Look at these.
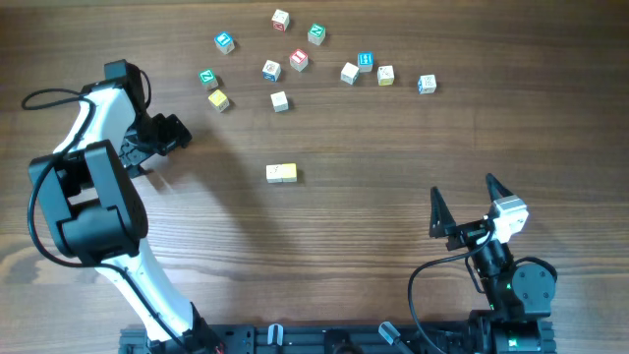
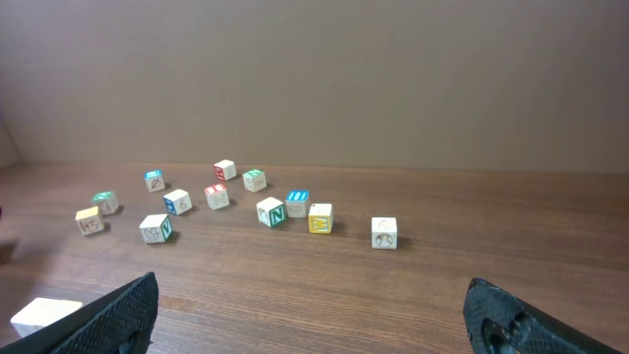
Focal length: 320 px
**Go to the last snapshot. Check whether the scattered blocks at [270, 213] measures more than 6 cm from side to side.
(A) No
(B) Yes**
(A) No

